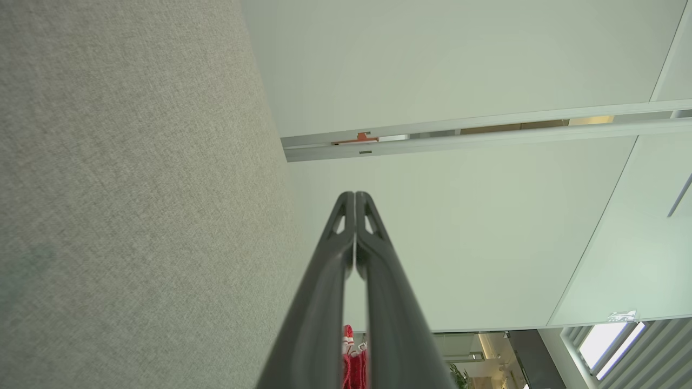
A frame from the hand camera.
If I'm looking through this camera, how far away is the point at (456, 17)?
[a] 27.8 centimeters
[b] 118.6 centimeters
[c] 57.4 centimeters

c

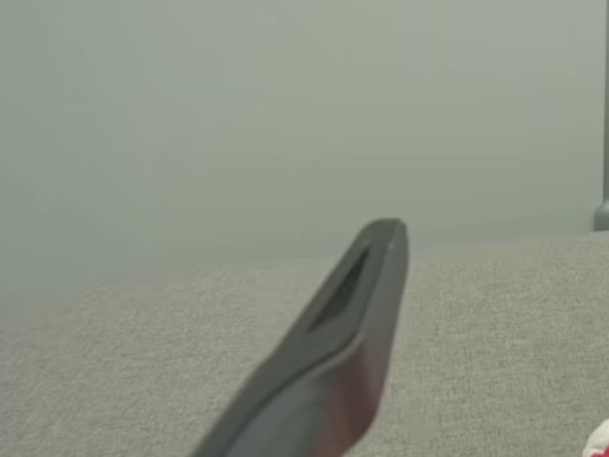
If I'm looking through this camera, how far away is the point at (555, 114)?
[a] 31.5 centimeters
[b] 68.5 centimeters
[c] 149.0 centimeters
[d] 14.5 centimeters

b

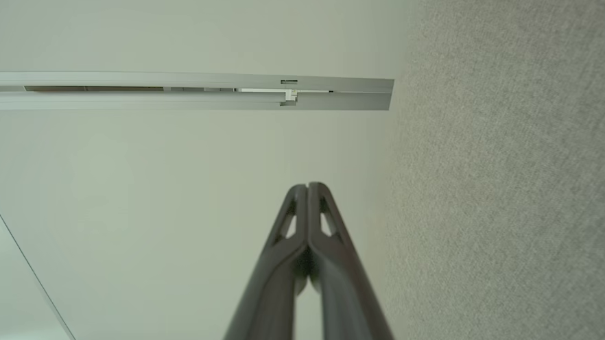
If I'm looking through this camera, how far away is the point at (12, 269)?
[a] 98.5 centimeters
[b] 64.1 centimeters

a

